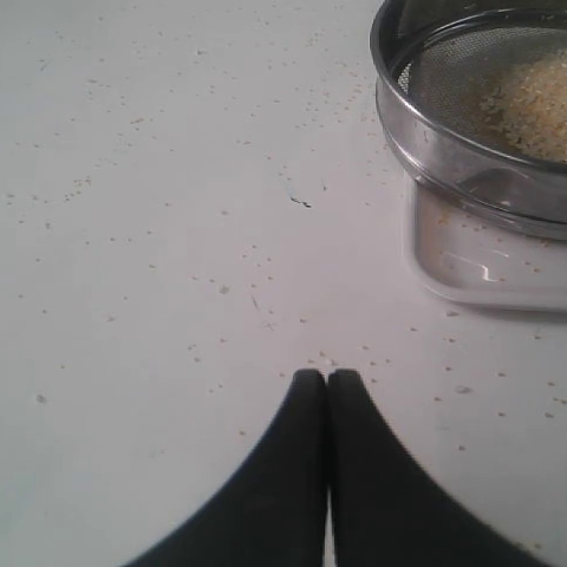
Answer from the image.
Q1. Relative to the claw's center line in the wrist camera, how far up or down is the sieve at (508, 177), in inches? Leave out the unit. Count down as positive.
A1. -0.6

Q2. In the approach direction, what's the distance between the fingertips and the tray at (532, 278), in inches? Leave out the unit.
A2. 6.0

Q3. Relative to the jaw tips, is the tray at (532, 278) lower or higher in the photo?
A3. Higher

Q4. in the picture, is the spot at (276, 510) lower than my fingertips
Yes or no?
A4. Yes

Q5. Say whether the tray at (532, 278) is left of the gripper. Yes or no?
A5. No

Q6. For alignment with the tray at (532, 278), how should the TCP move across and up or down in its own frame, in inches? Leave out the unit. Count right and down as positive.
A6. 3.9, 1.3

